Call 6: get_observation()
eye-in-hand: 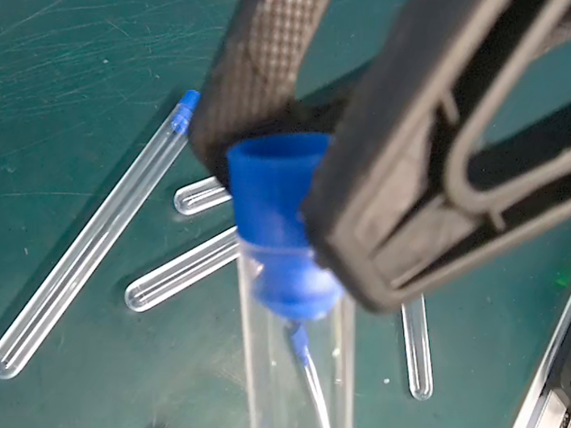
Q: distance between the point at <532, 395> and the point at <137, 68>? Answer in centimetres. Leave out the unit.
33.9
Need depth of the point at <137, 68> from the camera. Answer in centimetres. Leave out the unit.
28.1
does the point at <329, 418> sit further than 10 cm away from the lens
no
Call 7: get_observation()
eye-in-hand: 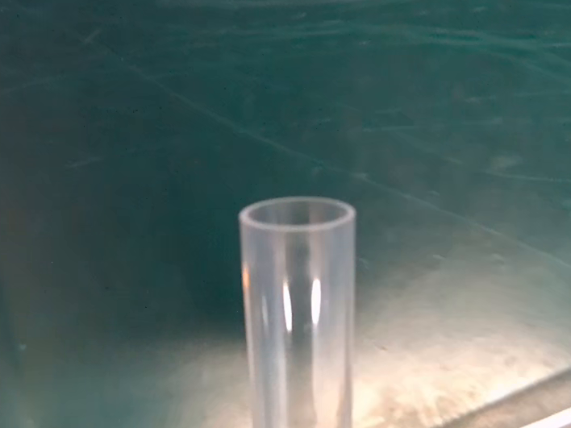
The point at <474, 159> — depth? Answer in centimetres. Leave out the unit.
11.8
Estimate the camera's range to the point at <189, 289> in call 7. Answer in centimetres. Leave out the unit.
12.6
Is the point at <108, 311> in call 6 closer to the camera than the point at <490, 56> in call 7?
no
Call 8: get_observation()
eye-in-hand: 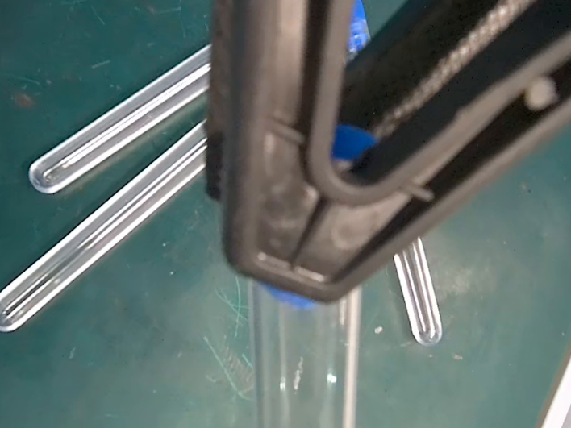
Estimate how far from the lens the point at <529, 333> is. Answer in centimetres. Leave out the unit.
28.2
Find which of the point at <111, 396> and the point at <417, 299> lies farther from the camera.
point at <417, 299>
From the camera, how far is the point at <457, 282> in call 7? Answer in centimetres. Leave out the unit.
12.5
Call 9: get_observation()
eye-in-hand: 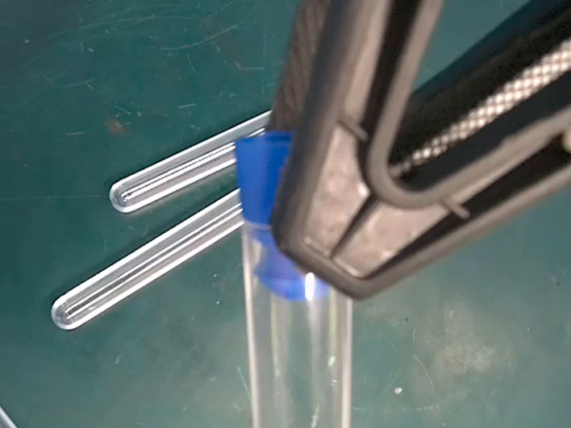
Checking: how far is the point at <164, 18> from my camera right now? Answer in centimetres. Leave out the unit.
25.8
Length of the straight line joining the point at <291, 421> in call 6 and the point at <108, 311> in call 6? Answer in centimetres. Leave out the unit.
19.5
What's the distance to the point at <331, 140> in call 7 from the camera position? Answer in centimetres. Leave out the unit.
11.8
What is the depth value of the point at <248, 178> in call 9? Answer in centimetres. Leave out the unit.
7.9
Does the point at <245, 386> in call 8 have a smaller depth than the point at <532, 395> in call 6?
yes
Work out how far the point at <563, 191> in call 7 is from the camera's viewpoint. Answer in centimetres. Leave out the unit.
12.0
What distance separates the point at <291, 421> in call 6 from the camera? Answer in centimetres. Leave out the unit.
8.1
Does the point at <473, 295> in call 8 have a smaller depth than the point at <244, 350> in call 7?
no
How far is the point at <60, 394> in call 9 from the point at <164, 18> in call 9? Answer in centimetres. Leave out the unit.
16.5
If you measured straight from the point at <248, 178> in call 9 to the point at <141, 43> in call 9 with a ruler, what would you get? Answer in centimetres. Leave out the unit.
19.9
